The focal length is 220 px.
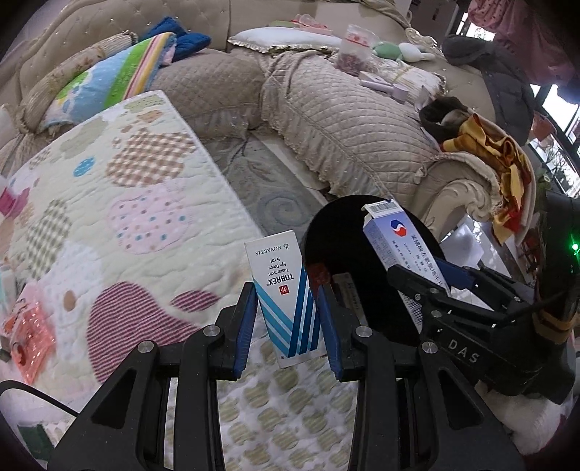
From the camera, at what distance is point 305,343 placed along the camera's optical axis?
0.342 ft

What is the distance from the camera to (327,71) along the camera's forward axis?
75.0 centimetres

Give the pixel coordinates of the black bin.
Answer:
(359, 233)

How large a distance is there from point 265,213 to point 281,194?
0.400 feet

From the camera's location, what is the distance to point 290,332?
105mm

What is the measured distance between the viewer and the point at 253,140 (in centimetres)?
105.0

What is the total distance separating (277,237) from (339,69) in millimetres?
1110

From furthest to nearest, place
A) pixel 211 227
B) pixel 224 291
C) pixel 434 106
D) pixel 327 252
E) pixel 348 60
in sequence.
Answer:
pixel 348 60 → pixel 434 106 → pixel 327 252 → pixel 211 227 → pixel 224 291

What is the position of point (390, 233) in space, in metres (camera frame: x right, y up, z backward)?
(0.085, 0.003, -0.171)

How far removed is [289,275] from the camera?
0.373 ft

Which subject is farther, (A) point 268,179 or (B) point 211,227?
(A) point 268,179

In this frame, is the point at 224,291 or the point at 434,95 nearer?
the point at 224,291

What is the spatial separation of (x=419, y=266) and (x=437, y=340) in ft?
0.26

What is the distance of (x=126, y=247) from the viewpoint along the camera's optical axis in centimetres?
17.3

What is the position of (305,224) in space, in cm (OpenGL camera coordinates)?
(6.8, 4.6, -83.5)

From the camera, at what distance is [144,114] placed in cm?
28.6

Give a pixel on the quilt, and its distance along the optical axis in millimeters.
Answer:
(120, 203), 196 millimeters

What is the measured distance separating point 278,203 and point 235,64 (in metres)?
0.70

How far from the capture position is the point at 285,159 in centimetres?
100.8

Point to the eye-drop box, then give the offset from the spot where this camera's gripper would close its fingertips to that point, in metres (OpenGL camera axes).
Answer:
(281, 297), offset (-0.003, 0.004, 0.020)
